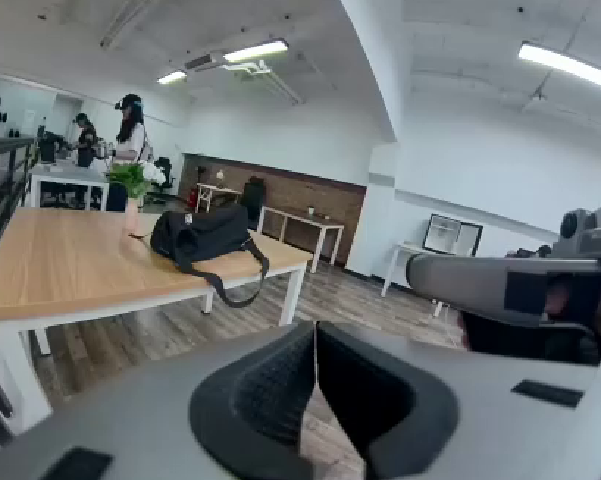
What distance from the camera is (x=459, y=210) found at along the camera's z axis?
2.63 meters

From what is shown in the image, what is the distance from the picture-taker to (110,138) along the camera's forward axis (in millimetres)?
3942

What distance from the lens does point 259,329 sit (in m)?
1.59

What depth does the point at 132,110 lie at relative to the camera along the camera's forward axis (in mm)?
1583

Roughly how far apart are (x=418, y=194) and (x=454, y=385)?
10.851 ft

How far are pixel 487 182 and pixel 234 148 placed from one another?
4.63 metres

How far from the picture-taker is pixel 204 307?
158.7 centimetres

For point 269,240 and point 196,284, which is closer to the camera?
point 196,284

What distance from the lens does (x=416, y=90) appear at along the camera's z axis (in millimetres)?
2664

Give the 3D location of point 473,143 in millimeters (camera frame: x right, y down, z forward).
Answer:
(2409, -1304, 2398)

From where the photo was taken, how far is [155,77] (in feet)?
13.24

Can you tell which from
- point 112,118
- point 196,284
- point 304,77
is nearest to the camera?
point 196,284

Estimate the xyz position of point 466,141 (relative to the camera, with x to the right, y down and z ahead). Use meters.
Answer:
(2.318, -1.335, 2.445)

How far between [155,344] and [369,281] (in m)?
2.83

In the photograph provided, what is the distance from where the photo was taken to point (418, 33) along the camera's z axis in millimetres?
1757

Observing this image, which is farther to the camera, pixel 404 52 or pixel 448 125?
pixel 448 125

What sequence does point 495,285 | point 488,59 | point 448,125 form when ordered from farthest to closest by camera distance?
point 448,125, point 488,59, point 495,285

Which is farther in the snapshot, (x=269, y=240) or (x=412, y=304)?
(x=412, y=304)

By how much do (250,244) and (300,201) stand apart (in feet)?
9.87

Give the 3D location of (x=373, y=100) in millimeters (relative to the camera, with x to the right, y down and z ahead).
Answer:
(704, -1336, 1817)

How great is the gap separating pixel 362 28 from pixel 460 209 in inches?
102.43

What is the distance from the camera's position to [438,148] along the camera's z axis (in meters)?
2.65

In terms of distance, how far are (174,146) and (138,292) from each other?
6064mm
